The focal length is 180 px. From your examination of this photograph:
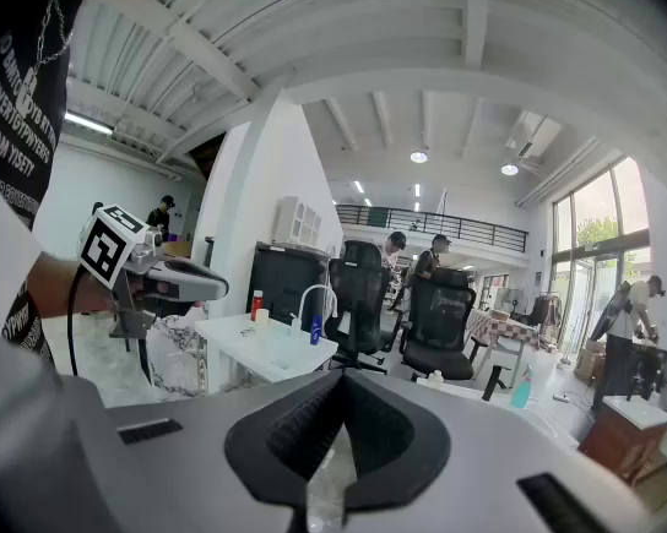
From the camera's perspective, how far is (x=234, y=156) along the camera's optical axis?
1975 millimetres

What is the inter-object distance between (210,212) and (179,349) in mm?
1486

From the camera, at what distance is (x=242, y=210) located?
4.096ft

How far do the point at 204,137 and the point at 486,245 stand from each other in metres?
7.572

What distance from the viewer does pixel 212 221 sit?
1.923 meters

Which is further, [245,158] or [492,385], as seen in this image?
[245,158]

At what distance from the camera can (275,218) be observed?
2.724 m

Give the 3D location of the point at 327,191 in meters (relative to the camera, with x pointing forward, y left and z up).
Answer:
(4.185, 0.138, 1.745)

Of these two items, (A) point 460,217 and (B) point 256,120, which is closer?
(B) point 256,120

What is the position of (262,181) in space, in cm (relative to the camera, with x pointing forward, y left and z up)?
(136.9, 55.9, 67.2)

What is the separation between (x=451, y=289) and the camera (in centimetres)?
146.3

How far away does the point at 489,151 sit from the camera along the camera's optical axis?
14.579ft

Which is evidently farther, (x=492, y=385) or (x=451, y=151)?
(x=451, y=151)

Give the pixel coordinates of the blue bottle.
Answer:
(520,389)

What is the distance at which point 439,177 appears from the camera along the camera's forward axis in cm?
601.7

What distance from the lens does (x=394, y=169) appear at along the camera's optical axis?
21.139 feet

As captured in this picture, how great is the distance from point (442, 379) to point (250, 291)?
145.8 cm

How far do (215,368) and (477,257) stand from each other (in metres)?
7.255
